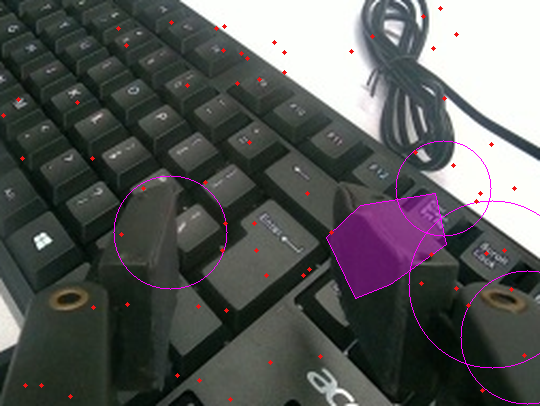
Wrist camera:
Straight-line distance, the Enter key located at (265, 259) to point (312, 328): 2.3 centimetres.
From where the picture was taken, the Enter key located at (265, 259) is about 13.7 centimetres away.
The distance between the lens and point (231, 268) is 13.5 centimetres.
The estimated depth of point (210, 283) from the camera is 13.2 centimetres.
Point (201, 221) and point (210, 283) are 2.1 centimetres apart.
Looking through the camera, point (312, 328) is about 13.1 centimetres away.
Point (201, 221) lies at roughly 14.3 centimetres from the camera.
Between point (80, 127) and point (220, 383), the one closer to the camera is point (220, 383).
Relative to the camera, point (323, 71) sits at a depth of 22.2 centimetres.
